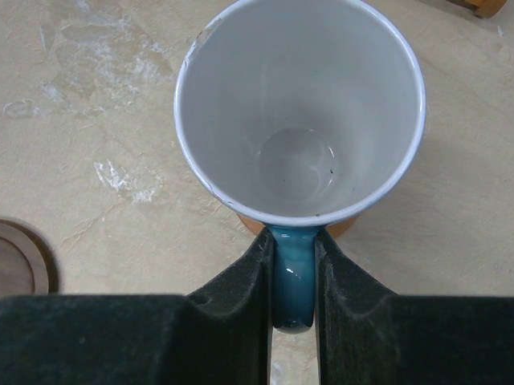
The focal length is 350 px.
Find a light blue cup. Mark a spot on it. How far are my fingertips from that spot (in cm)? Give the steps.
Where the fingertips would meet: at (294, 233), depth: about 15.0 cm
Light blue cup: at (300, 104), depth: about 17.0 cm
Forward = object depth - fingertip depth = 17.0 - 15.0 = 2.0 cm
Right of the fingertips: about 0.3 cm
Down from the fingertips: about -6.1 cm
Straight-line distance = sqrt(forward^2 + right^2 + down^2) = sqrt(2.0^2 + 0.3^2 + (-6.1)^2) = 6.4 cm
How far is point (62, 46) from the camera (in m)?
0.236
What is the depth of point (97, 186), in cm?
22.7
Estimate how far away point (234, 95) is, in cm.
13.9
